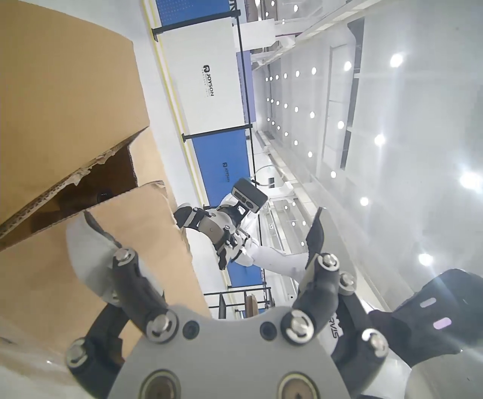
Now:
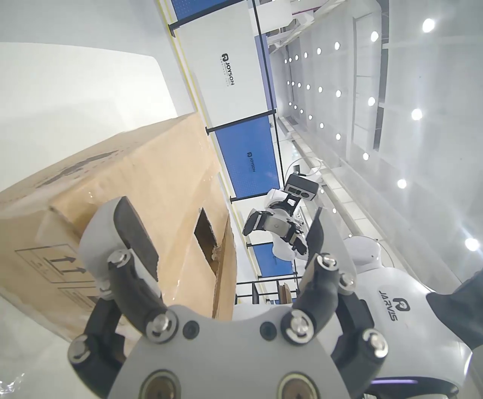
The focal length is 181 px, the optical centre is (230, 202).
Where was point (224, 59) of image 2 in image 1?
[205, 70]
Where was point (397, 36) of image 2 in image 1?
[368, 68]
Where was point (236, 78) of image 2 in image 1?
[216, 89]
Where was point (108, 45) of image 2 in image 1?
hidden
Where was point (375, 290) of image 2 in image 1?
hidden
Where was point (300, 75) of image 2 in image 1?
[279, 94]
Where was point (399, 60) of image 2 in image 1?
[367, 90]
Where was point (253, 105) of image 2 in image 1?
[229, 117]
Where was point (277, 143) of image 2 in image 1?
[252, 155]
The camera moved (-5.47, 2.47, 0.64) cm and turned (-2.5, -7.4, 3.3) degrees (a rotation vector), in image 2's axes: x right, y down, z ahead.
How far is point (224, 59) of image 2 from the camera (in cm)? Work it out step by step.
Match in image 1: (205, 70)
Lens distortion: too large to triangulate
Depth ≈ 241.1 cm
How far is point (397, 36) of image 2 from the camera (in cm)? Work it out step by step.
Match in image 1: (368, 68)
Lens distortion: too large to triangulate
Depth ≈ 310.8 cm
